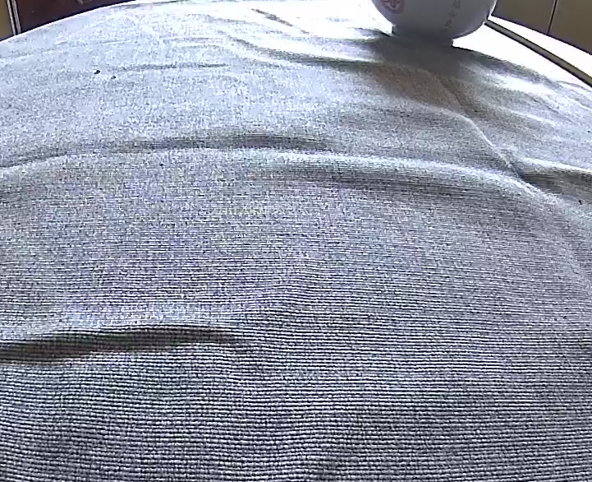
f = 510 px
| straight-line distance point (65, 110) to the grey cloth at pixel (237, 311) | 18.1 cm. |
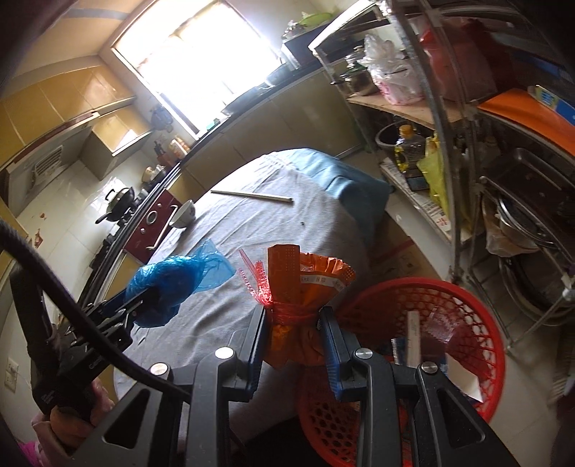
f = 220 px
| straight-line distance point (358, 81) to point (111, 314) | 96.7 cm. |
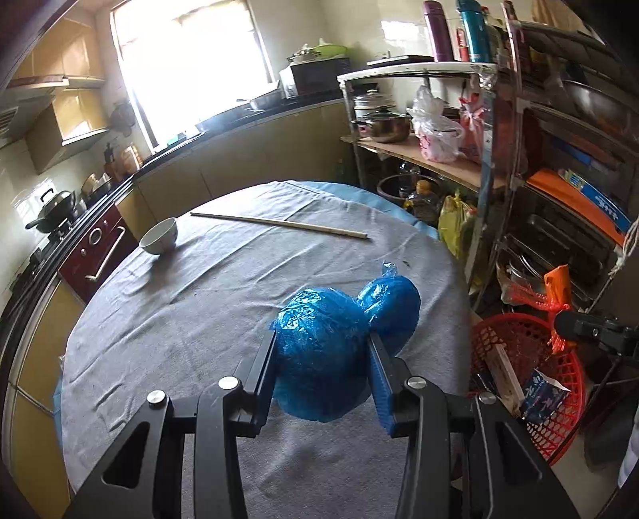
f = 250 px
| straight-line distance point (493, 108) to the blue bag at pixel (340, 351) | 54.2 cm. |
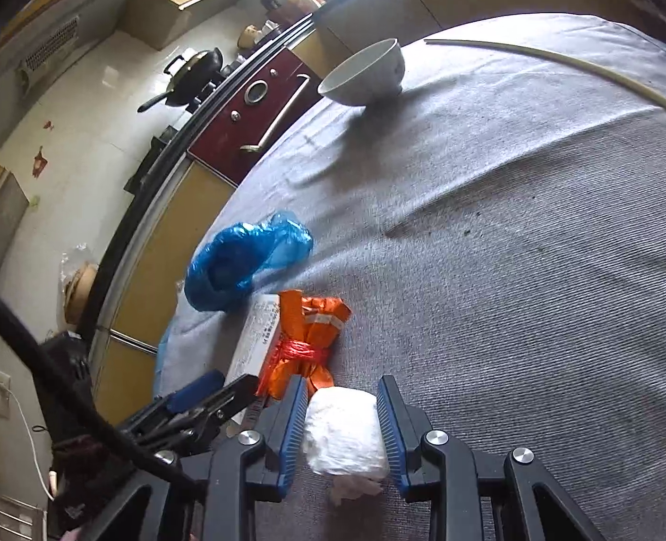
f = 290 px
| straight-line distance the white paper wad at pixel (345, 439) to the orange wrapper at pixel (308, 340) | 8.1 cm. |
